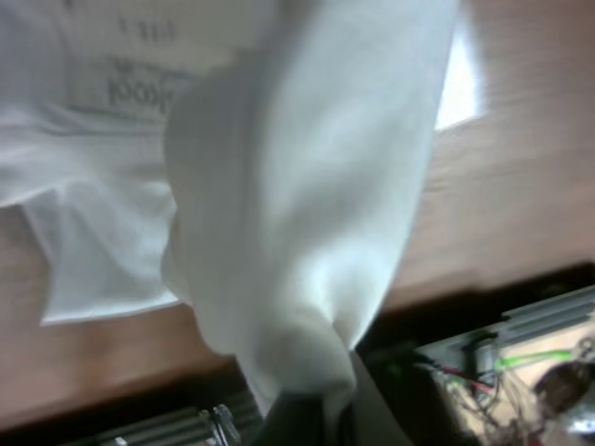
hey which is further back, pixel 164,35 or pixel 588,126
Reply in plain English. Answer: Of the pair pixel 164,35 and pixel 588,126, the one farther out is pixel 588,126.
Tell me the distance from the viewpoint to pixel 1,307. A rough figure will do. Reply in plain English. Answer: Looking through the camera, pixel 1,307 is about 229 millimeters away.
What's farther from the viewpoint: pixel 127,83 or pixel 314,377? Reply in plain English. Answer: Of pixel 127,83 and pixel 314,377, the one sitting further away is pixel 127,83.
how far away is pixel 143,48 from the camera in this shot
A rough figure will do. Reply in plain English. Answer: Along the camera's viewing axis, pixel 143,48 is 162 millimeters out.
How much distance separates the camera from pixel 107,304? A rough figure will do. Reply in plain English. Answer: Pixel 107,304 sits 236 millimeters from the camera.
